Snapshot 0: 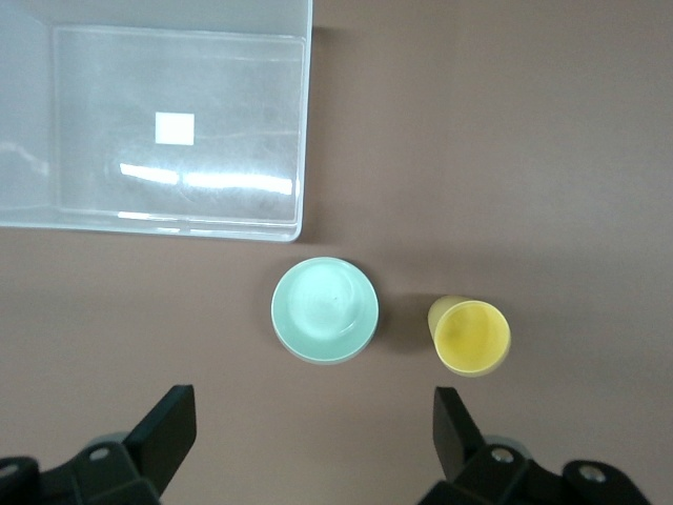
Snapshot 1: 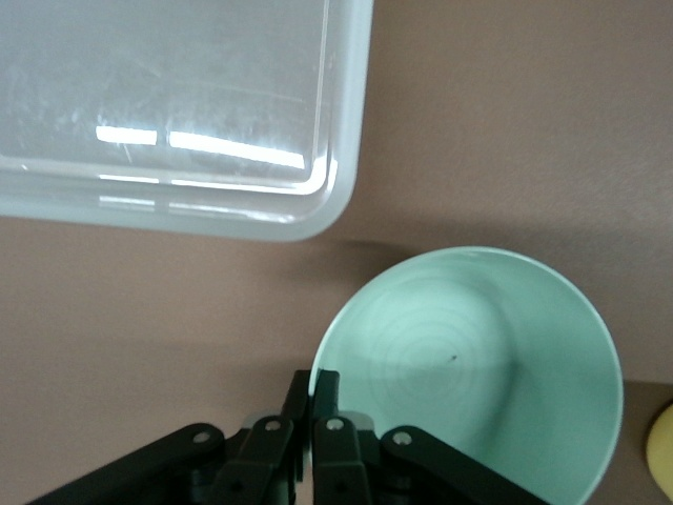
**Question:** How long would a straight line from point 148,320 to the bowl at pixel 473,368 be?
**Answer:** 15.4 centimetres

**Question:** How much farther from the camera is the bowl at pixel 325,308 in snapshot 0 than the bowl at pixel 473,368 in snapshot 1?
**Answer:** 30.5 centimetres

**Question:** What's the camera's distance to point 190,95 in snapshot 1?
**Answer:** 18.0 centimetres

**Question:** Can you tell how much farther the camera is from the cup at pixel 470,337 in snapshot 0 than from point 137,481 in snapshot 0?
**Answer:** 39.3 centimetres

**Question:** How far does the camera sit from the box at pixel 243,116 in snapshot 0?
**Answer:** 47.3 centimetres

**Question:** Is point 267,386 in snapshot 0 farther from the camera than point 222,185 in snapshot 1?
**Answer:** yes

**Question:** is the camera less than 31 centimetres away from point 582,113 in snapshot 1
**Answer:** yes

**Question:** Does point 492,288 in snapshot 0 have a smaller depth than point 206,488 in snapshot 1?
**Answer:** no

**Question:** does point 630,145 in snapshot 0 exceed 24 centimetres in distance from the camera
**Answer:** yes

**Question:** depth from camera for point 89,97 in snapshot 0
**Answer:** 47.1 centimetres

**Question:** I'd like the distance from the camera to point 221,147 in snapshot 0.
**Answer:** 47.7 centimetres

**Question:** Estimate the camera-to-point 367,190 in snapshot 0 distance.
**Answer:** 48.2 centimetres

